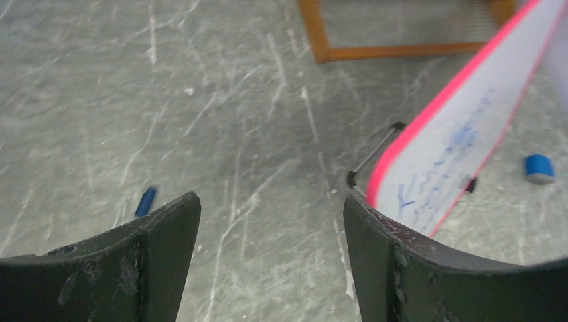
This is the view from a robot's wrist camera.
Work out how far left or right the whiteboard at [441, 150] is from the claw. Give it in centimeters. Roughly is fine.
13 cm right, roughly.
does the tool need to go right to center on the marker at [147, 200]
No.
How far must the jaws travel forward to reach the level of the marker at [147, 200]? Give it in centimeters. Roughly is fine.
Roughly 11 cm ahead of the tips.
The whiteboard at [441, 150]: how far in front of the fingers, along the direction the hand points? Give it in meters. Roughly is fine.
Around 0.08 m forward.
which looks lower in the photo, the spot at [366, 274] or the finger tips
In the photo, the spot at [366, 274] appears lower than the finger tips.
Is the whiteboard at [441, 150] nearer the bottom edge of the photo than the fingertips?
No.
